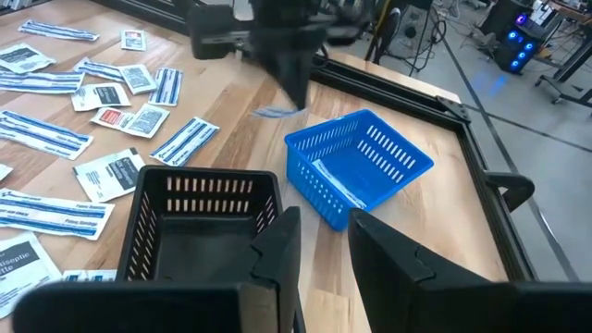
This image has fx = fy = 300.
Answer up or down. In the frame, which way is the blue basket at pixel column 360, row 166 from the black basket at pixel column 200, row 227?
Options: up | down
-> up
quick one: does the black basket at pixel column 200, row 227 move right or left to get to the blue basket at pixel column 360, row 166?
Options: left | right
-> right
